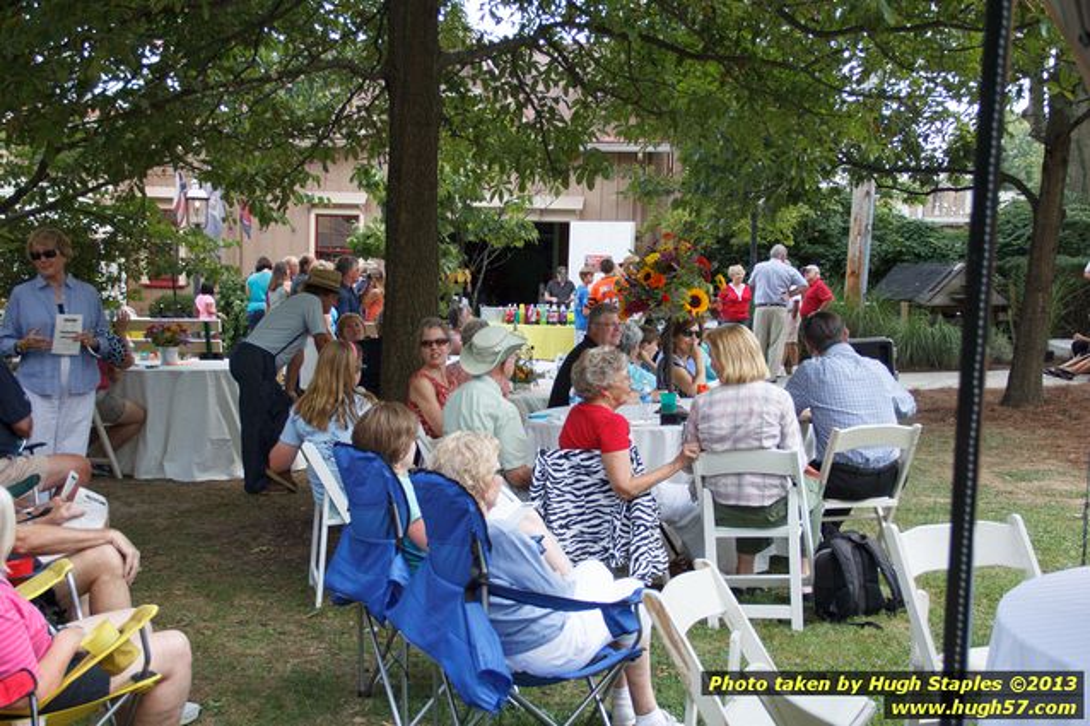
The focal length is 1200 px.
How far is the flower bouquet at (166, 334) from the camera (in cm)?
985.2
